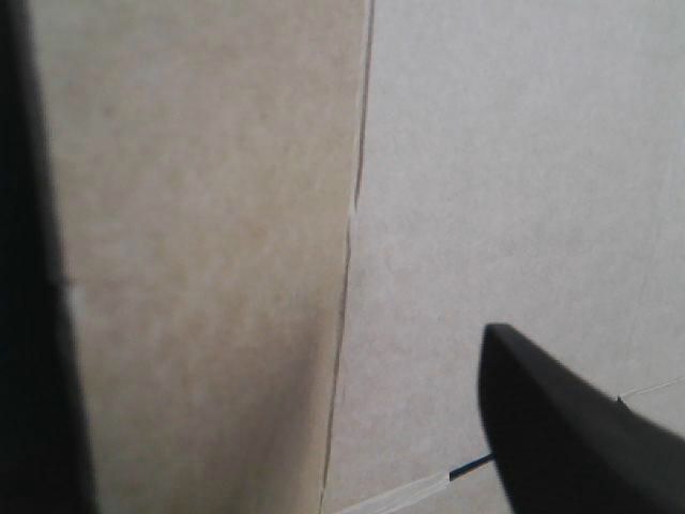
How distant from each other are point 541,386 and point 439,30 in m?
0.109

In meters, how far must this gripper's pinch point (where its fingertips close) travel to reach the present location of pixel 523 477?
0.042

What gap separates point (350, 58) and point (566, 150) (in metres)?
0.111

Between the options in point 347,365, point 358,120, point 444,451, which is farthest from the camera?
point 444,451

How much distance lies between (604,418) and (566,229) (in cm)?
15.7

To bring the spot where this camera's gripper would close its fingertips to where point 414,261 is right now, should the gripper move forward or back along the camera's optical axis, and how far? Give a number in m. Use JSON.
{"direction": "forward", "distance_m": 0.057}

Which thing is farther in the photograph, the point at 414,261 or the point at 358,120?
the point at 414,261

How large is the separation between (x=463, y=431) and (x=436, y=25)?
0.521 feet

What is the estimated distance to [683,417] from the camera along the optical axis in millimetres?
358

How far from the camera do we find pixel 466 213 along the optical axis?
185mm

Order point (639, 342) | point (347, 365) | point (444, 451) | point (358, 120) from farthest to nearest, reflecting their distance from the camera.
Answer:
point (639, 342) → point (444, 451) → point (347, 365) → point (358, 120)

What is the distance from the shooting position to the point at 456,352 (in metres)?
0.204

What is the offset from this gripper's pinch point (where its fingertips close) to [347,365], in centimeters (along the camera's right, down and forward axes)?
(0.1, 1.2, 5.1)

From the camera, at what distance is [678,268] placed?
0.290m

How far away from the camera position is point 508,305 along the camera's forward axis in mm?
214

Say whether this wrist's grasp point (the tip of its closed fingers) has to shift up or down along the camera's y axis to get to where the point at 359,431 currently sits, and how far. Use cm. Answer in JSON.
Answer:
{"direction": "down", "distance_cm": 3.8}

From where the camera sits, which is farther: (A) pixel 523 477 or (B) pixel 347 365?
(B) pixel 347 365

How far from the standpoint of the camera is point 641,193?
9.74 inches

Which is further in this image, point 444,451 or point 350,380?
point 444,451

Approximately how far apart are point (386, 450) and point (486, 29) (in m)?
0.150

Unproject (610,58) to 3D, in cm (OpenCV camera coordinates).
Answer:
(10.5, -6.7, 20.6)

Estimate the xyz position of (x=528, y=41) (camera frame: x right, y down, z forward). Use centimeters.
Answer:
(6.3, -6.3, 17.8)

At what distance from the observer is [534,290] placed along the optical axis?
221 mm

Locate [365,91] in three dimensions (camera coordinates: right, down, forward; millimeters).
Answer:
(8, -39, 148)

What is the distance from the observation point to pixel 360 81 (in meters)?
0.141

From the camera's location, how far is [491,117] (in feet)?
0.586

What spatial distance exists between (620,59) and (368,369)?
155 mm
